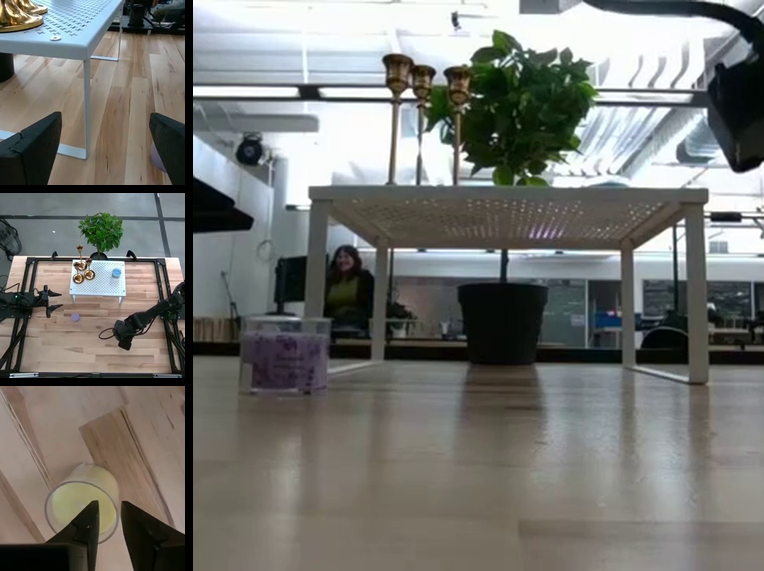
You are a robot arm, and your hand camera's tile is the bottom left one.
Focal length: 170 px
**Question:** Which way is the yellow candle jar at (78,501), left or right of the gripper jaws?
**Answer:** Left.

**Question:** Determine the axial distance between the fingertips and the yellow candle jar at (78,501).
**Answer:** 0.011 m.

